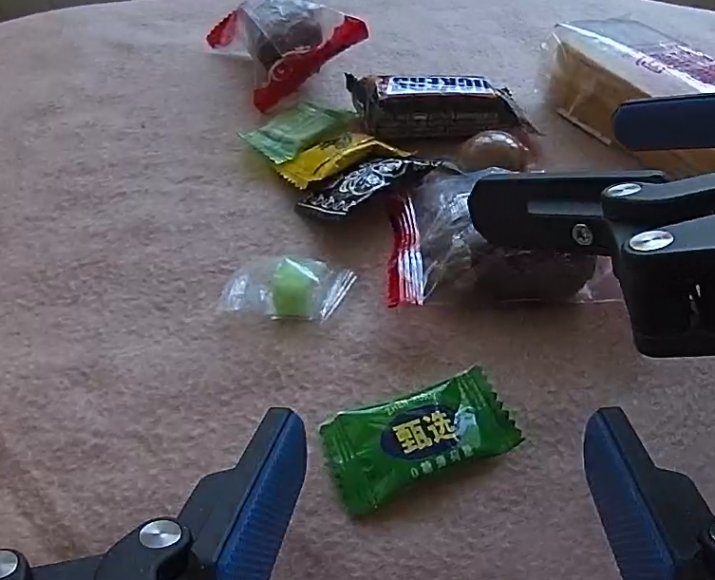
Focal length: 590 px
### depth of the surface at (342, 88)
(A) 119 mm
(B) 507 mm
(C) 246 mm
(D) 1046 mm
C

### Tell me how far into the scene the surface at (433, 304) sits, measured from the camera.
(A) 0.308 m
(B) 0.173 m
B

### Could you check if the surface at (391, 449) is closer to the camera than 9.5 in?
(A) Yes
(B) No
A

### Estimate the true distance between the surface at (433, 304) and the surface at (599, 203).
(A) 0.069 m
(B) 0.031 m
A

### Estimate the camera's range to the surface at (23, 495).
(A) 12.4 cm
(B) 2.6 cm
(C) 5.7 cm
A

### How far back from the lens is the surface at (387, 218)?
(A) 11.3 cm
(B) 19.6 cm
B

